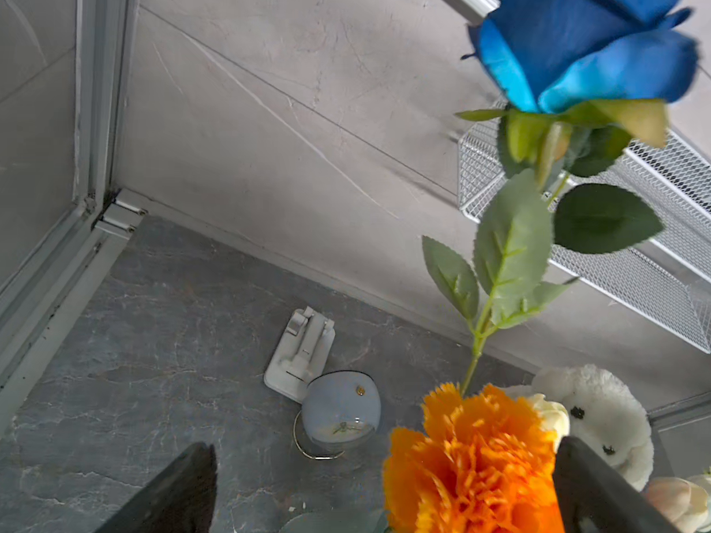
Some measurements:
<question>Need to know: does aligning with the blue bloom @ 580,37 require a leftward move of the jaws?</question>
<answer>Nope.</answer>
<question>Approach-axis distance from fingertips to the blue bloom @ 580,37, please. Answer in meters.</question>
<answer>0.070 m.</answer>
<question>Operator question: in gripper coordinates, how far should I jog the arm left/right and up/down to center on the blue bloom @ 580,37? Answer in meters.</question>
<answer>Right by 0.059 m, then up by 0.088 m.</answer>
